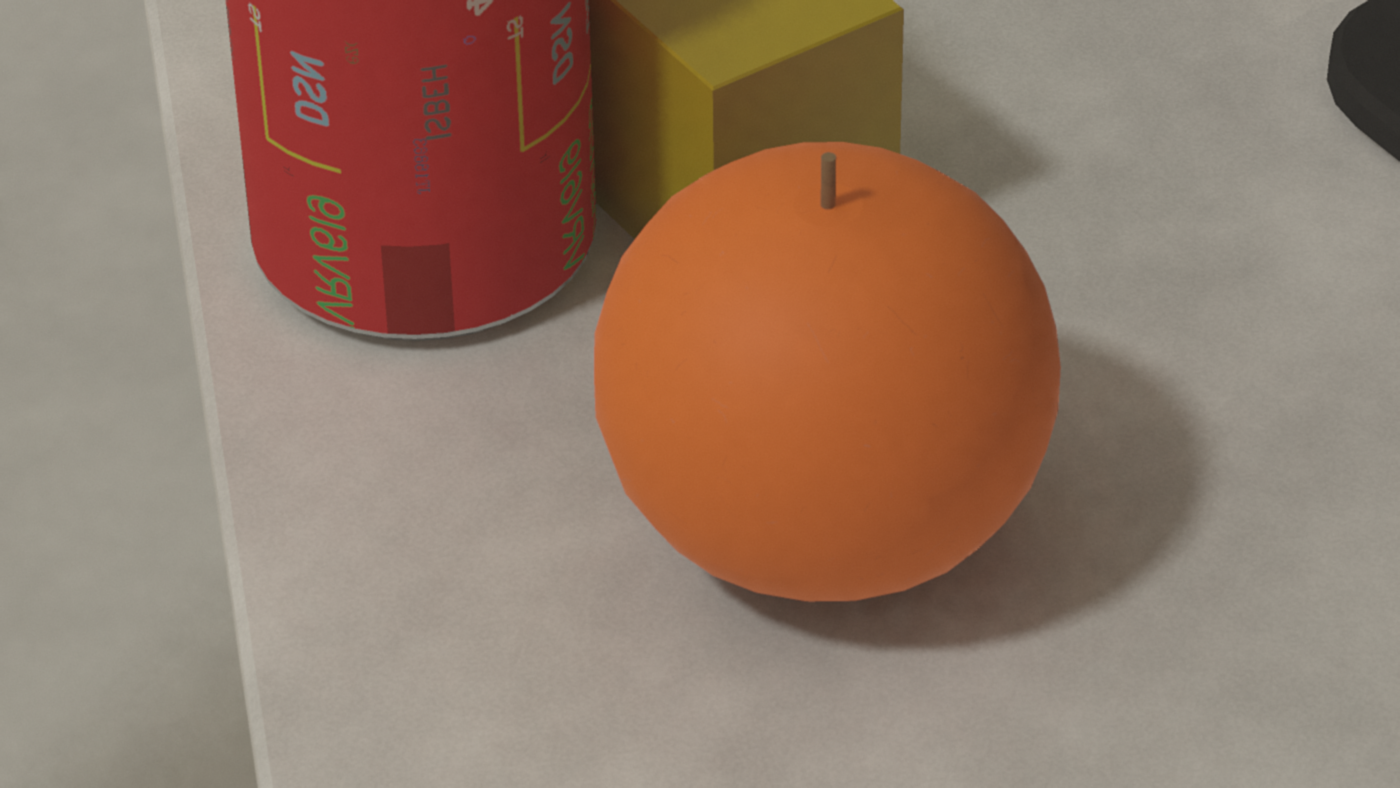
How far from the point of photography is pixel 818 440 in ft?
2.25

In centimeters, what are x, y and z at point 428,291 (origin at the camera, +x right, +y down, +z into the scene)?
(-5.0, -1.9, 77.5)

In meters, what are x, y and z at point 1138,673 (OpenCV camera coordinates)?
(0.075, 0.048, 0.721)

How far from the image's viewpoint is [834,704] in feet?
2.35

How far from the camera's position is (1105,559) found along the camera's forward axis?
74.2 cm

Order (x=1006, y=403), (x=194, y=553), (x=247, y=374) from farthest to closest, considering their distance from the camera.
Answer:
1. (x=194, y=553)
2. (x=247, y=374)
3. (x=1006, y=403)

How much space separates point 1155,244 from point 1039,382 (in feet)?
0.36

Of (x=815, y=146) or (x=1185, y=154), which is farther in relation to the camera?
(x=1185, y=154)

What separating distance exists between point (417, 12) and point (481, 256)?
0.06 meters

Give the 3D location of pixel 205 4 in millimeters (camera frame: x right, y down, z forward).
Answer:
(-102, -80, 868)

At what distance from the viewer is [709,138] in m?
0.77

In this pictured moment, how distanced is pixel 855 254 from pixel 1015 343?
0.103ft

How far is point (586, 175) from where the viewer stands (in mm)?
788

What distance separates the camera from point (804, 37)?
0.77 metres

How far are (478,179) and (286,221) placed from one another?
1.57 inches

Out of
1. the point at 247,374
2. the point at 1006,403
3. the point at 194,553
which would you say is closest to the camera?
the point at 1006,403

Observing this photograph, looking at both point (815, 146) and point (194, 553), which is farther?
point (194, 553)

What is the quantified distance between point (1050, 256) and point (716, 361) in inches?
5.26

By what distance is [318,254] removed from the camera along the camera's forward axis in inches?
30.52

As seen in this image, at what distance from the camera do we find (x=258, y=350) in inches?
30.97

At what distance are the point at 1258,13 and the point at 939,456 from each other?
206 mm

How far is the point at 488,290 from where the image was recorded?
30.66 inches
